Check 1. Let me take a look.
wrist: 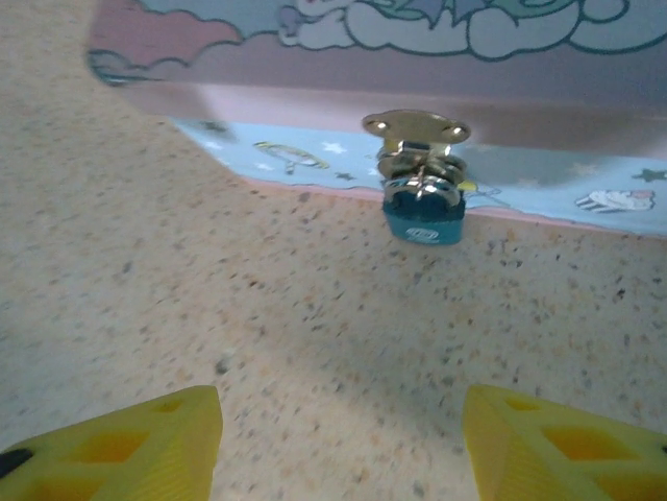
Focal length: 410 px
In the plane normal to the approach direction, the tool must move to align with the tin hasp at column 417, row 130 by 0.6 in to the right and 2.3 in up.
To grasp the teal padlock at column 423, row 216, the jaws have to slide right.
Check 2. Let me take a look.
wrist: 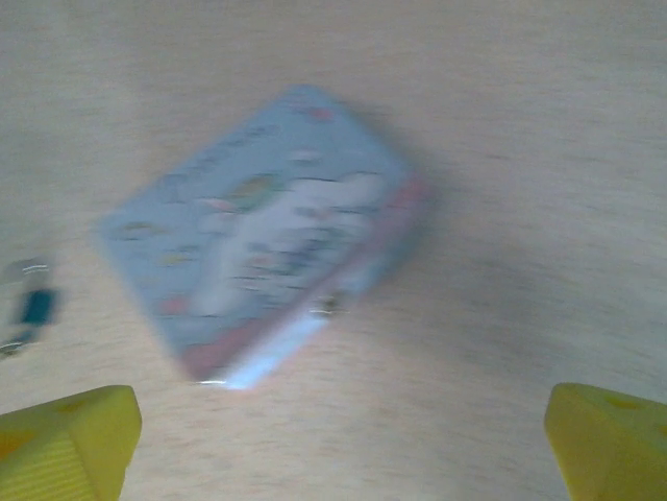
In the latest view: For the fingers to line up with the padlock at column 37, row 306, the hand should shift 9.1 in to the left.
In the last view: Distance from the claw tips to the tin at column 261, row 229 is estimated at 6.4 in.
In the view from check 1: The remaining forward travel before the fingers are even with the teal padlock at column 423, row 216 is 1.8 in.
